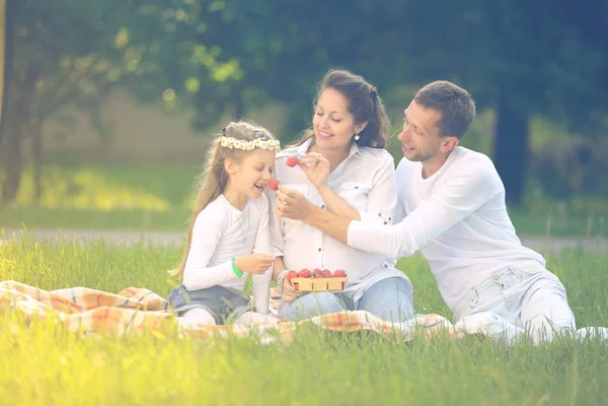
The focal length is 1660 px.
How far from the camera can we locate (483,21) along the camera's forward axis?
81.8 feet

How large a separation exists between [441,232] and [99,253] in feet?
11.9

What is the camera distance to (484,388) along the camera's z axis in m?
6.99

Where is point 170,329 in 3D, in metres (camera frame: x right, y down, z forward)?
(-0.62, 0.59, 7.71)

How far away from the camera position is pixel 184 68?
25.6 metres

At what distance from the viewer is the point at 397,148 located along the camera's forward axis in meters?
29.2

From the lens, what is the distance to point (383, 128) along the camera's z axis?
1013 centimetres

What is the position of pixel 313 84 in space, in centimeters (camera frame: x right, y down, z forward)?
(15, -180, 2533)

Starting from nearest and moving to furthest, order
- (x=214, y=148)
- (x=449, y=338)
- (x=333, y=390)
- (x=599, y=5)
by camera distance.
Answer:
1. (x=333, y=390)
2. (x=449, y=338)
3. (x=214, y=148)
4. (x=599, y=5)

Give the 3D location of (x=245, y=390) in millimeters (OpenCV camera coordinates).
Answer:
(-226, 725, 6442)

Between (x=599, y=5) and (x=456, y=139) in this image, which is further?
(x=599, y=5)

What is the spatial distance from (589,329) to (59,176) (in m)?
19.5

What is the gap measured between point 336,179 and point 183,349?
2.92 m

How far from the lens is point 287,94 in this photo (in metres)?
26.4

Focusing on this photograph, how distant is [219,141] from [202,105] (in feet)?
57.9

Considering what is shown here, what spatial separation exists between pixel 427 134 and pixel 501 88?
16.1m

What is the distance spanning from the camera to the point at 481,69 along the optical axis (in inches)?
996

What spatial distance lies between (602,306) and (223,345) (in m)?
4.76

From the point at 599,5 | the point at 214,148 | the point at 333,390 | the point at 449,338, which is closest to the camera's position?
the point at 333,390

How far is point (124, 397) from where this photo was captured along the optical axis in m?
6.40

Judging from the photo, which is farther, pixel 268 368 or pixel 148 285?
pixel 148 285

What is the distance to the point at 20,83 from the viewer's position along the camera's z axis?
26.0 m

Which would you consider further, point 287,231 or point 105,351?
point 287,231
